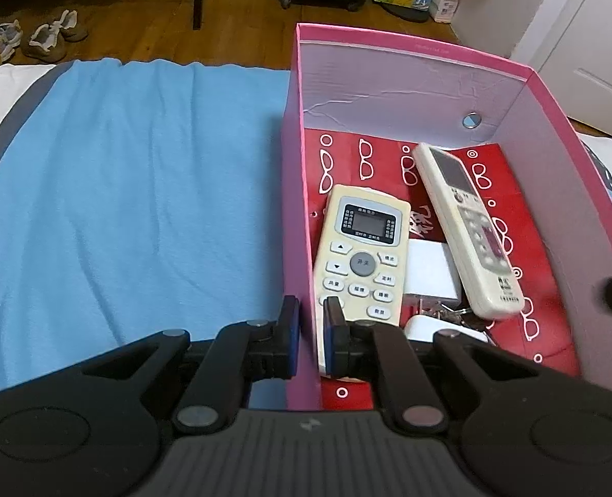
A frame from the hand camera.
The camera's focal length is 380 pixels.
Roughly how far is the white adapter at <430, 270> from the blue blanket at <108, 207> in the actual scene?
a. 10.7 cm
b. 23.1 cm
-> b. 23.1 cm
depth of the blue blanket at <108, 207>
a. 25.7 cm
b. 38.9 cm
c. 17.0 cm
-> a. 25.7 cm
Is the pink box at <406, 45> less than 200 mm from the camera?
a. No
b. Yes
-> a. No
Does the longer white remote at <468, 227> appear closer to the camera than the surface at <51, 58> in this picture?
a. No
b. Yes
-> b. Yes
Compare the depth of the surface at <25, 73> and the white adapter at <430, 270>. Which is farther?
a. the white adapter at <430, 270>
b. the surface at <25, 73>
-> b. the surface at <25, 73>
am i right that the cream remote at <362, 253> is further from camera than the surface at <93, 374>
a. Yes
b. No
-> a. Yes
